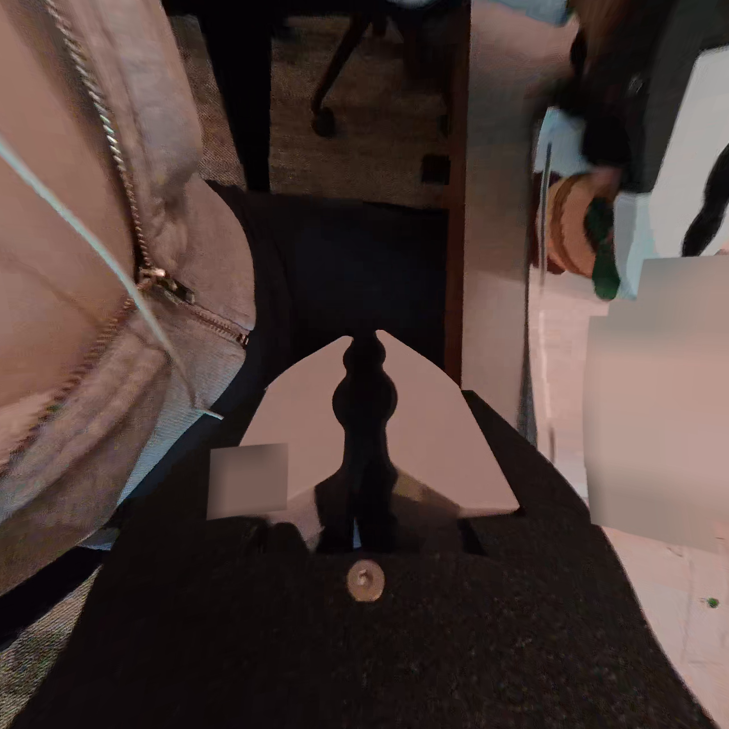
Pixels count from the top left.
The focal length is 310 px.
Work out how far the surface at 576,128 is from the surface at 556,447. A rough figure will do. 0.16 metres.
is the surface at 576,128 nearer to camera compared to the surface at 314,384 No.
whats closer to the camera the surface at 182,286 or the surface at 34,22 The surface at 34,22.
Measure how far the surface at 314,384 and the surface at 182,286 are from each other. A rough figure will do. 0.09 metres.
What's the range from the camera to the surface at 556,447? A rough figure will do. 0.15 metres.
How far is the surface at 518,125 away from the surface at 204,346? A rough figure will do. 0.21 metres.
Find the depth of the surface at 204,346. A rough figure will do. 0.17 metres.
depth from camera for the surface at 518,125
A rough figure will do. 0.17 metres.
